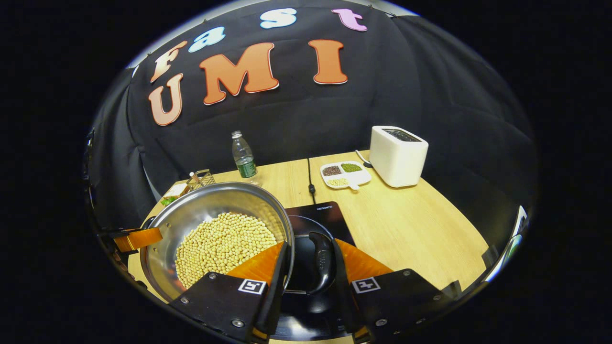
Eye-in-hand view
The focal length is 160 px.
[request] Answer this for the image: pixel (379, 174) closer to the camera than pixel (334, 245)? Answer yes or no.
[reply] No
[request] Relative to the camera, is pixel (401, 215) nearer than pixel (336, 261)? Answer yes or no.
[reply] No
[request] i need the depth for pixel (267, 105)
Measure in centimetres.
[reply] I'd say 57.1 cm.
